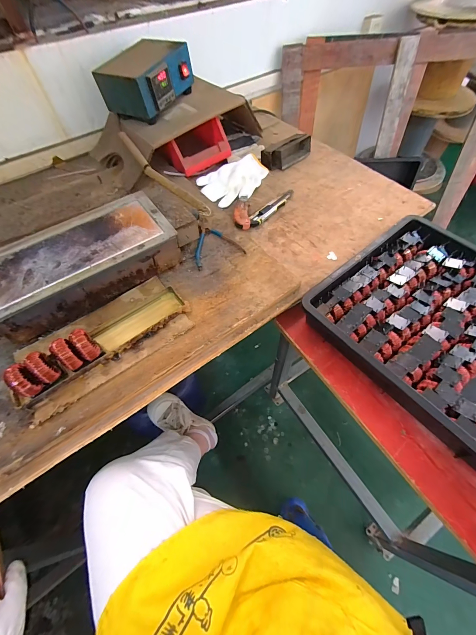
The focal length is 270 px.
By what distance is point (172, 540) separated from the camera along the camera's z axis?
39.4 cm

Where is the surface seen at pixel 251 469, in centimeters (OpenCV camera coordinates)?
(5.2, 57.9, 102.2)

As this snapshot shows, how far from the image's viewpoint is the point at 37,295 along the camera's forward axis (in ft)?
1.40

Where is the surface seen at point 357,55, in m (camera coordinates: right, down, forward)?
(0.428, -0.941, 0.966)

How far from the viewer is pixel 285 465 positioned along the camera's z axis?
103.6 cm

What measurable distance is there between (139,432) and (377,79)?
83.95 inches

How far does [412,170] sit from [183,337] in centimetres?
129.6

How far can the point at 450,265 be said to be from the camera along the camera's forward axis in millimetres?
551

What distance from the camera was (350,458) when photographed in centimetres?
101.8

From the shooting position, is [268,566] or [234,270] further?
[234,270]

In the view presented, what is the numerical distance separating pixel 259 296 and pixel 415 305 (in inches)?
11.75

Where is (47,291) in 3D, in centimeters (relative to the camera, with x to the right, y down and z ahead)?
(-30.5, -4.2, 43.0)

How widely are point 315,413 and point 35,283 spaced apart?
3.391 feet

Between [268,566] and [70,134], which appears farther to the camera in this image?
[70,134]

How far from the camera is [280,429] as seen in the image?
1100 millimetres

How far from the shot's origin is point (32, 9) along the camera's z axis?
615 millimetres

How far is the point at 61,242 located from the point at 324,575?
26.07 inches

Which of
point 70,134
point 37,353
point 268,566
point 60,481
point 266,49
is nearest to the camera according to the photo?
point 268,566

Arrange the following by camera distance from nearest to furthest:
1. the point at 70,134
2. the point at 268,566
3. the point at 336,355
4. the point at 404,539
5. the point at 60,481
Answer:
the point at 268,566, the point at 336,355, the point at 404,539, the point at 70,134, the point at 60,481

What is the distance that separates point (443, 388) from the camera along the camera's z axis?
0.43m

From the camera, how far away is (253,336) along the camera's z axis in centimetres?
128.0

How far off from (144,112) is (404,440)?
885 mm

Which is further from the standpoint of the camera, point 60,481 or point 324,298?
point 60,481
